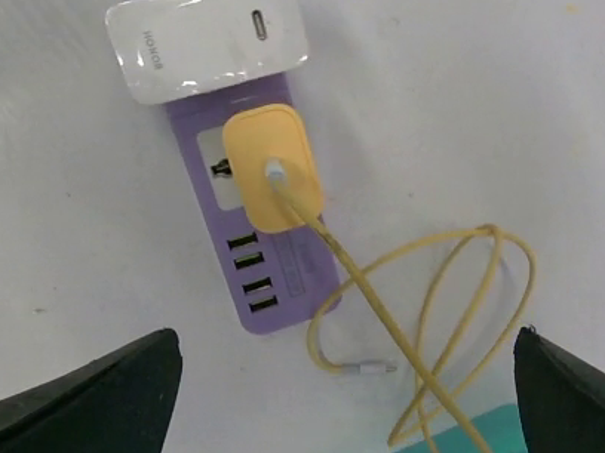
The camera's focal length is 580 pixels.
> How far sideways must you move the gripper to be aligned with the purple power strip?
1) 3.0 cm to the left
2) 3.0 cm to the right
1
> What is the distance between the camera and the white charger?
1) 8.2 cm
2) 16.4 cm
2
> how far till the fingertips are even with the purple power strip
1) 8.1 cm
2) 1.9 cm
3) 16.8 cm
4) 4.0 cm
1
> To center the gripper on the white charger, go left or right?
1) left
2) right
1
